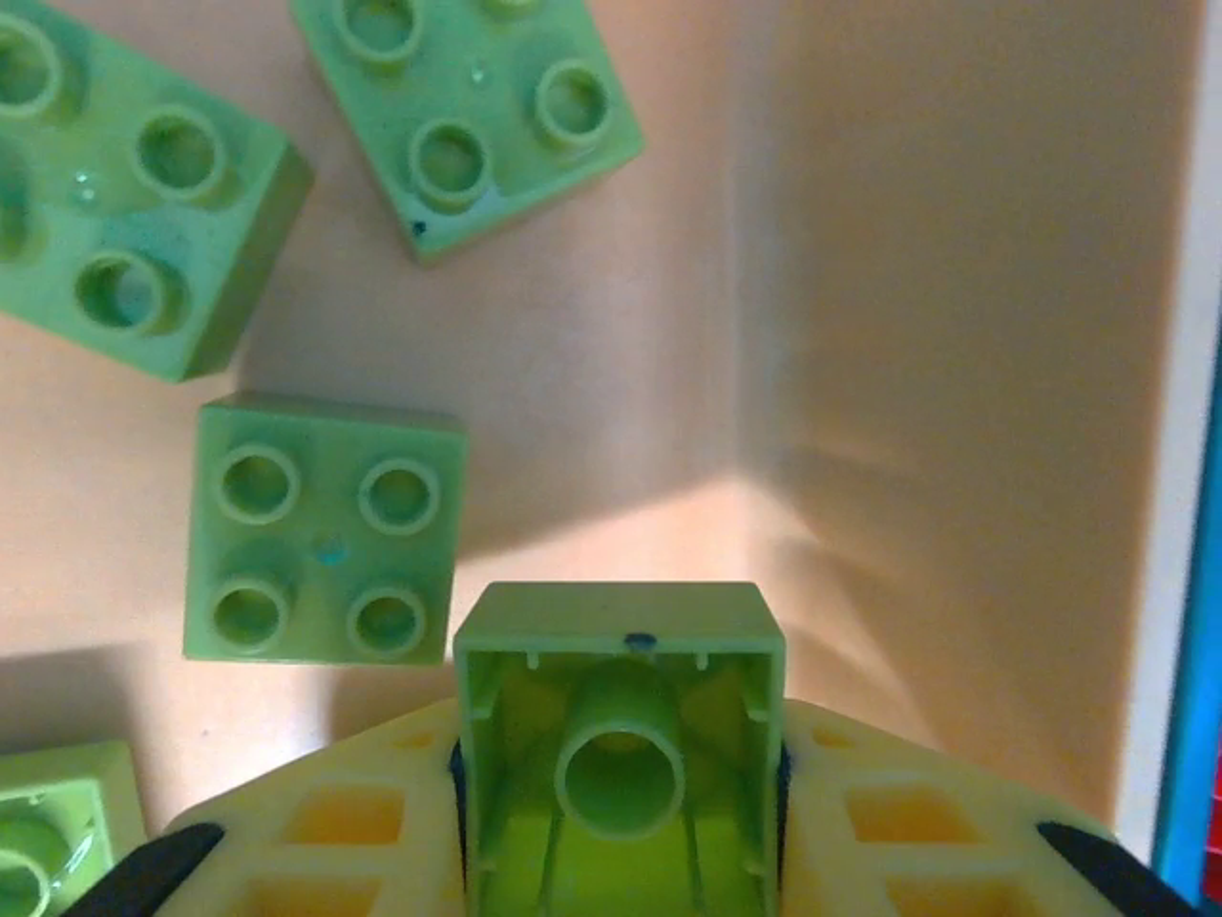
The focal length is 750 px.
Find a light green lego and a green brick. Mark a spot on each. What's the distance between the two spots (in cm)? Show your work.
Light green lego: pixel (621, 705), depth ≈ 7.7 cm
Green brick: pixel (149, 201), depth ≈ 8.0 cm
Offset in the image plane ≈ 7.4 cm
Depth offset = 8.0 - 7.7 = 0.3 cm
Distance = √(offset in the image plane² + depth offset²) = √(7.4² + 0.3²) = 7.4 cm
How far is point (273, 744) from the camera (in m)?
0.114
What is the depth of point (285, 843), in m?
0.062
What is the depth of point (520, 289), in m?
0.110
